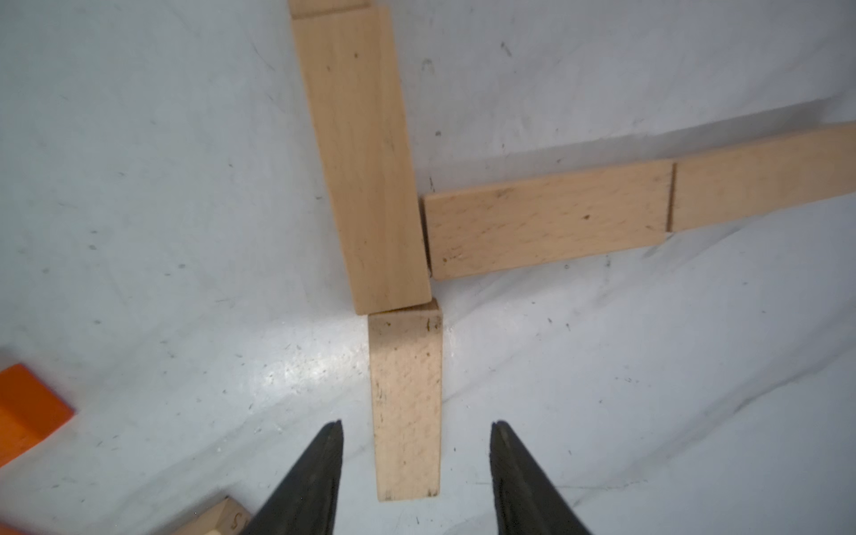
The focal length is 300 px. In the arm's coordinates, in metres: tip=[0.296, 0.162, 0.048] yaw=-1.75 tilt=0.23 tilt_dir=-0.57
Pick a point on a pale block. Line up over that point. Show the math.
Pale block: pixel (405, 398)
Going straight down, the gripper lands at: (412, 387)
Offset right in the picture ≈ -0.003 m
Offset up in the picture ≈ -0.005 m
Picture right, in the arm's axes = (cos(yaw), sin(yaw)) = (cos(-1.75), sin(-1.75)) = (-0.178, -0.984)
Picture up, in the arm's axes = (-sin(yaw), cos(yaw)) = (0.984, -0.178)
Move = offset right · picture right + offset up · picture up = -0.003 · (-0.178, -0.984) + (-0.005) · (0.984, -0.178) = (-0.004, 0.004) m
Goal = tip + move = (0.296, 0.162) + (-0.004, 0.004) = (0.292, 0.166) m
Distance to move = √((-0.004)² + 0.004²) = 0.006 m
Lined up before the move (within 0.02 m)? 0.006 < 0.02, so yes
